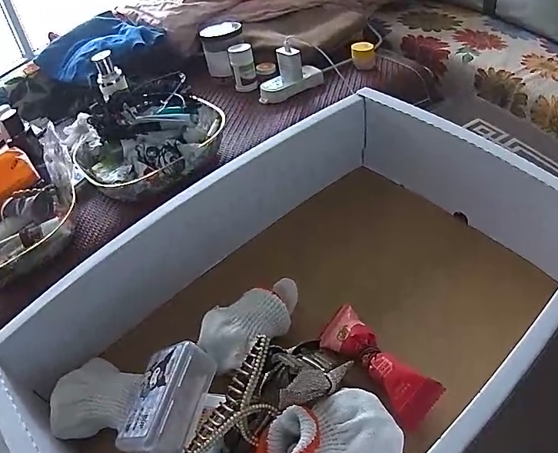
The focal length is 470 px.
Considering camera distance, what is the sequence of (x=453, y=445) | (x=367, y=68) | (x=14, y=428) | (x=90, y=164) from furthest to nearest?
(x=367, y=68) → (x=90, y=164) → (x=14, y=428) → (x=453, y=445)

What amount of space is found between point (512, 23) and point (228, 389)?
1323 millimetres

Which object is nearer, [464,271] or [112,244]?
[112,244]

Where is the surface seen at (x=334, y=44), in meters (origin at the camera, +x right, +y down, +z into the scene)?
(0.117, -0.403, 0.980)

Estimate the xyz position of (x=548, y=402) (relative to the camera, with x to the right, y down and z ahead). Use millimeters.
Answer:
(235, 138, 341)

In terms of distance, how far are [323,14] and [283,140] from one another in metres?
0.732

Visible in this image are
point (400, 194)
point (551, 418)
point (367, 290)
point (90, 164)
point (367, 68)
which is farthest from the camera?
point (367, 68)

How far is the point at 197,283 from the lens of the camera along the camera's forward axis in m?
0.478

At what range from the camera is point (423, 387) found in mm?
329

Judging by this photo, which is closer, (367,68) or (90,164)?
(90,164)

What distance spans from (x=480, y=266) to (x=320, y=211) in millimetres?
186

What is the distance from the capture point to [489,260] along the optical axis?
1.495 ft

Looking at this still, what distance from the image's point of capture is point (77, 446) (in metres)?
0.359

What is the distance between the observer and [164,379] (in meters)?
0.329

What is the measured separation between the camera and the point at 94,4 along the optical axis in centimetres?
271.0

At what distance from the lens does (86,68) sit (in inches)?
36.81

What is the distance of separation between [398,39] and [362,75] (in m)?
0.276

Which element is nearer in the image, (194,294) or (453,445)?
(453,445)

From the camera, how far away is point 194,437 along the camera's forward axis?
0.308 meters

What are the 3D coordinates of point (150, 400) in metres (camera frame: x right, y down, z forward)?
(-0.096, 0.125, 0.323)

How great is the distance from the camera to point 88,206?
0.723 metres

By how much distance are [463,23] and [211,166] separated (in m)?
0.877

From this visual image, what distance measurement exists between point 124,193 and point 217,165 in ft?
0.518
